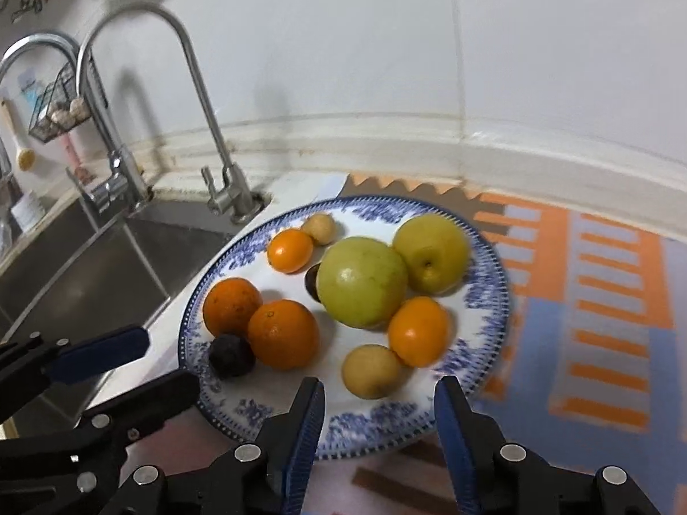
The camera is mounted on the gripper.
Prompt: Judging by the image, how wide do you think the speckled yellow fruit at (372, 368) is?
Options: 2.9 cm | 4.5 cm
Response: 2.9 cm

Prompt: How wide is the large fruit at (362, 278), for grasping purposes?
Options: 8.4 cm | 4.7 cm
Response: 4.7 cm

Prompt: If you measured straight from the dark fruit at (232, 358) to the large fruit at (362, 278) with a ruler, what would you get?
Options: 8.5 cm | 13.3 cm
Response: 8.5 cm

